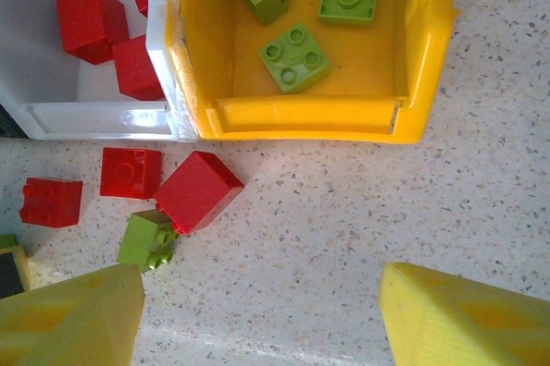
gripper has to go right for the green lego? (Y/N)
N
How far does the TCP still need to travel forward to reach the level of the green lego?
99 millimeters
how much do i slide the jaws over and up or down so they're lined up on the yellow container at (309, 118)
26 millimeters right and 2 millimeters up
how far the white container at (87, 118) from gripper fingers
169 millimeters
